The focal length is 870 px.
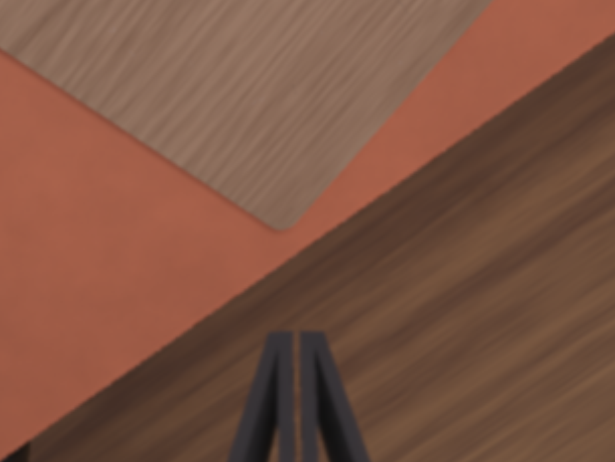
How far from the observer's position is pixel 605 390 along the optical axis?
68.9 centimetres

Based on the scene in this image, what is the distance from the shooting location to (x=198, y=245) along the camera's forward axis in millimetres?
494

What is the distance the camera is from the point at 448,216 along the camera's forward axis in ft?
3.03

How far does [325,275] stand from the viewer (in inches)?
38.16

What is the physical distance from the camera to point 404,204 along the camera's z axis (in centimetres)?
97.9

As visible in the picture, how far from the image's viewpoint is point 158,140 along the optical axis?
0.45 metres

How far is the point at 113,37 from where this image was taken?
419 mm
